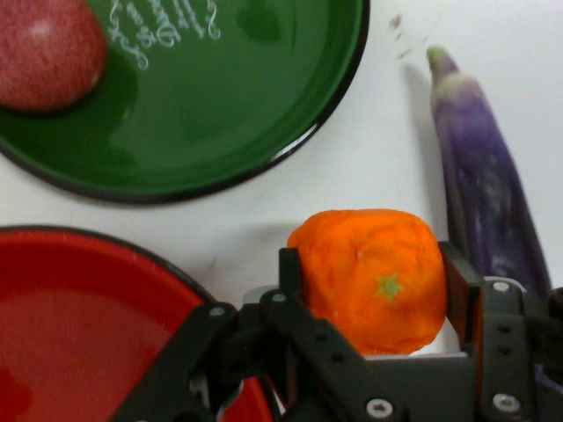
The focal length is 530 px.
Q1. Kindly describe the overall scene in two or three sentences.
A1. A black gripper is positioned around an orange citrus fruit above a white surface. A green plate holding a reddish round fruit is at the upper left, and a red dish is at the lower left. A purple eggplant lies on the right side.

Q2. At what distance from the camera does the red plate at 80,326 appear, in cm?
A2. 25.8 centimeters

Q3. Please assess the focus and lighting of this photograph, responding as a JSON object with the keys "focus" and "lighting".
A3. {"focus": "somewhat soft", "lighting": "adequate, with soft shadows and some reflections"}

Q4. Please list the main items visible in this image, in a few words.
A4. Two plates, an orange fruit, a reddish round fruit, an eggplant and a black gripper.

